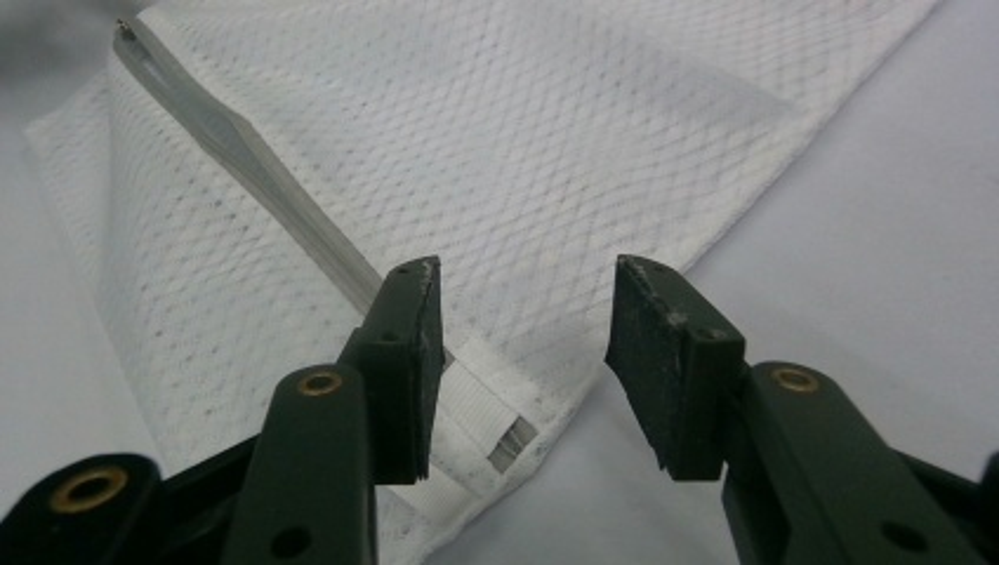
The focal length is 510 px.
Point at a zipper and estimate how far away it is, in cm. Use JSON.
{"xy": [227, 135], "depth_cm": 20.3}
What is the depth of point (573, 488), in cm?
12.5
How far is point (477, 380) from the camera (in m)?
0.142
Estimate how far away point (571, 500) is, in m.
0.124
